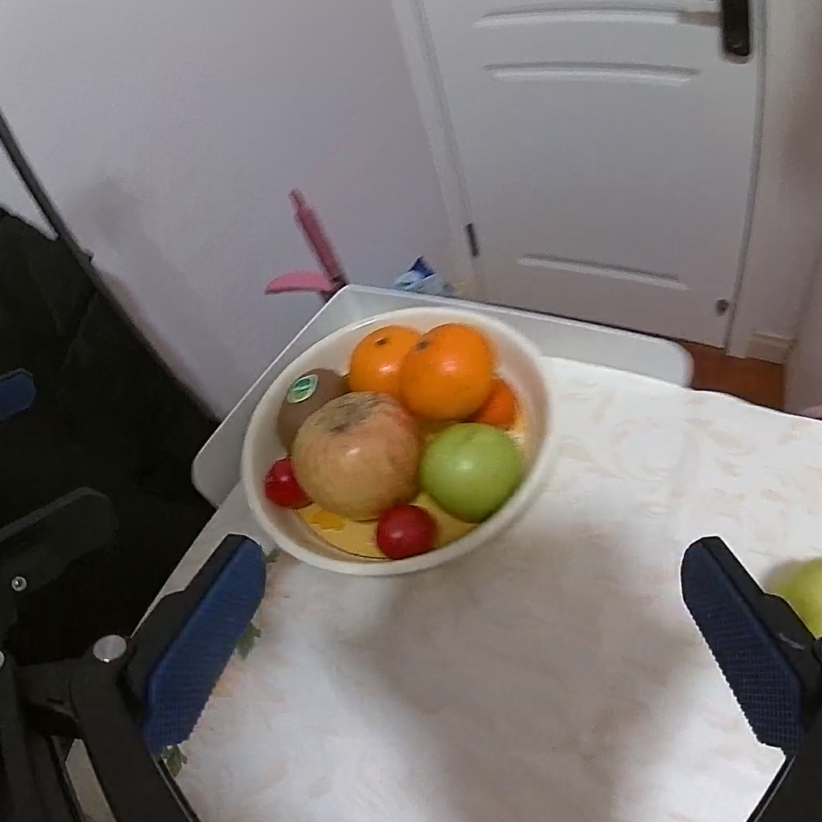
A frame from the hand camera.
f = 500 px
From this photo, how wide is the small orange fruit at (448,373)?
About 4.9cm, judging by the image.
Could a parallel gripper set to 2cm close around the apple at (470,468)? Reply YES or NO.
NO
